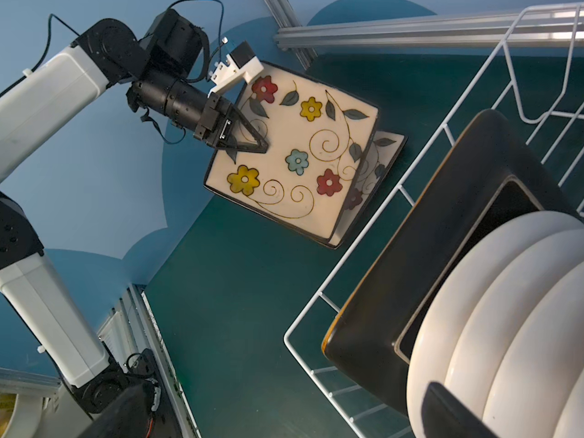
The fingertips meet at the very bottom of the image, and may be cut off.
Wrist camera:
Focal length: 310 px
Q1. From the wrist camera view, how far is the flower-patterned square plate at pixel (x=294, y=184) from the fingertips?
(a) 73.1 centimetres
(b) 38.5 centimetres
(c) 138.9 centimetres
A1. (b)

